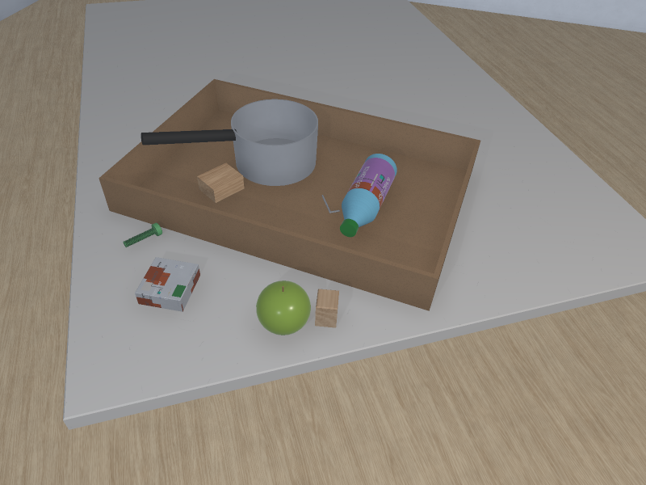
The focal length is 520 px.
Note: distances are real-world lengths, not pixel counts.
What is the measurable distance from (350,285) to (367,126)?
40.7 cm

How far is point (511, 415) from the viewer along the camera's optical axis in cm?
158.8

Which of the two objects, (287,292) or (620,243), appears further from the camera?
(620,243)

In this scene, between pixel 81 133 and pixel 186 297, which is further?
pixel 81 133

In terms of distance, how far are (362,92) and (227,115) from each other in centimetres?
34.9

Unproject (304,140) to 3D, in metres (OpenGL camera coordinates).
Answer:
(-0.034, 0.191, -0.983)

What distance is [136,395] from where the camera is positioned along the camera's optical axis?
70.3 cm

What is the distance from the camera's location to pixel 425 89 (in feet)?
4.40

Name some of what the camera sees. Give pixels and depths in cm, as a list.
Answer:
- pot (262, 129): 112.0 cm
- block (220, 182): 98.3 cm
- box (168, 284): 80.8 cm
- bottle (367, 193): 92.1 cm

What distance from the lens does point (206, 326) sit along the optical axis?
0.79m

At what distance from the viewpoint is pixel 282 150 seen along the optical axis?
0.97 metres

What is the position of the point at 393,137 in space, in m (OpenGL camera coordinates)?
(0.148, 0.221, -1.101)

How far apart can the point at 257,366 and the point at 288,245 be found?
0.20 metres

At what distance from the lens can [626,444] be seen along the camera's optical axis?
1534 mm

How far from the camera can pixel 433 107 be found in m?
1.27

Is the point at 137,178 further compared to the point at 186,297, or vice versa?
the point at 137,178

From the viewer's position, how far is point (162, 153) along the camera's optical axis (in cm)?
106.0

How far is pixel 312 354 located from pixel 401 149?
537 millimetres
